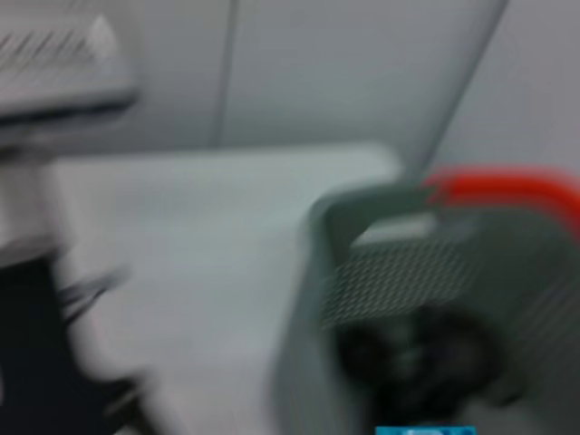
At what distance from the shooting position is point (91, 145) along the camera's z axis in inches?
27.28

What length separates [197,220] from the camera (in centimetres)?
58.7

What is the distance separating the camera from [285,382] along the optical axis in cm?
44.2

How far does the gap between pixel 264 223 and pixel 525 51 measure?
0.367 metres

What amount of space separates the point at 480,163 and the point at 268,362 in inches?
16.49

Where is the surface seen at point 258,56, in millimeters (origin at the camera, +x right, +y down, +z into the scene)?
(-44, -196, 657)

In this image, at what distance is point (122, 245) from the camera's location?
1.799ft

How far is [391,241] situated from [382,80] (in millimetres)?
345

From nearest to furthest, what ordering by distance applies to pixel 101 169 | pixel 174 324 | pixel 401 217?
1. pixel 401 217
2. pixel 174 324
3. pixel 101 169

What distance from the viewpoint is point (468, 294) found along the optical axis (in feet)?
1.795

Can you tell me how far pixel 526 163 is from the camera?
2.154ft

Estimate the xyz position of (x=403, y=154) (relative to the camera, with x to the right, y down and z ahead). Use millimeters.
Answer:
(168, -103, 851)

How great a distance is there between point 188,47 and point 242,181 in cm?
16.2

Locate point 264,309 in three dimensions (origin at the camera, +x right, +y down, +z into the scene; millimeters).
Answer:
(-30, 85, 527)

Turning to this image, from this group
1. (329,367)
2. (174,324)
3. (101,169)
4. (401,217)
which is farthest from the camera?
(101,169)

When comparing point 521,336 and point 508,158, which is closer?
point 521,336

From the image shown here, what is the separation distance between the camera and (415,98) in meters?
0.771

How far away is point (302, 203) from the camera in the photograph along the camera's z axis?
636 millimetres

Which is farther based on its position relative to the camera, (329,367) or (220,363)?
(220,363)

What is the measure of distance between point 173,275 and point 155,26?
0.893 feet

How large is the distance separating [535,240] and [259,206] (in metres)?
0.286

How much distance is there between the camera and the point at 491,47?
70.4 cm

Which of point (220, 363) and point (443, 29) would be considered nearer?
point (220, 363)
